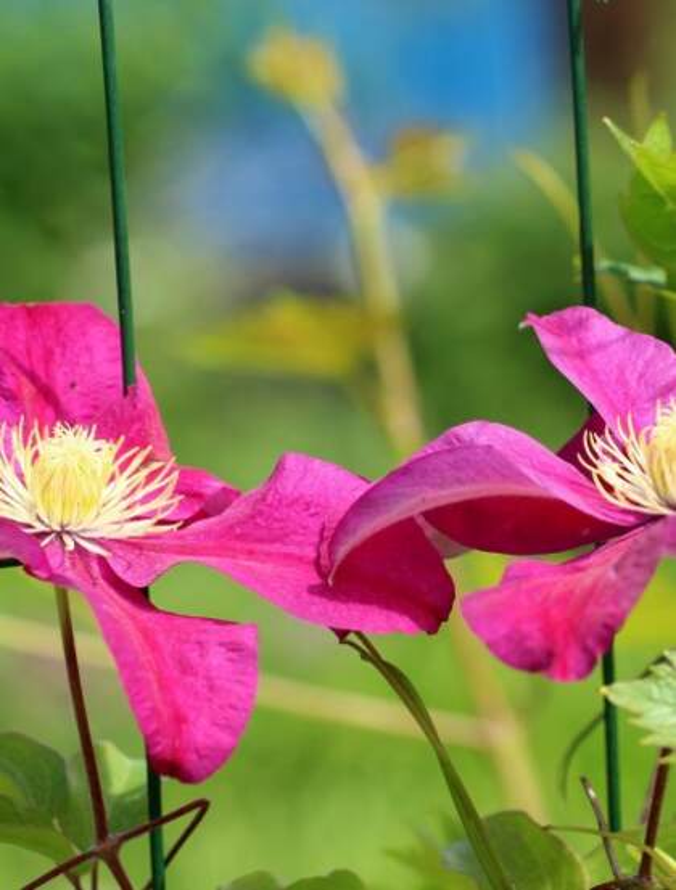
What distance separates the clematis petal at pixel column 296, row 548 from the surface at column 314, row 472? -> 1.6 cm
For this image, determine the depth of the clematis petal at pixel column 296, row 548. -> 56.7 cm
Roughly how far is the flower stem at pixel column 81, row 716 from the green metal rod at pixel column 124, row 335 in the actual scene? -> 8.7 cm
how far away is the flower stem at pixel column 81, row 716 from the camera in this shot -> 55.1 cm
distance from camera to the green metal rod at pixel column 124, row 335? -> 60.2 cm
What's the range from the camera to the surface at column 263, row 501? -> 57.3 cm
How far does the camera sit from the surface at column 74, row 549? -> 57.3 cm
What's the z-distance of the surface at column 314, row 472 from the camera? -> 57.5 cm
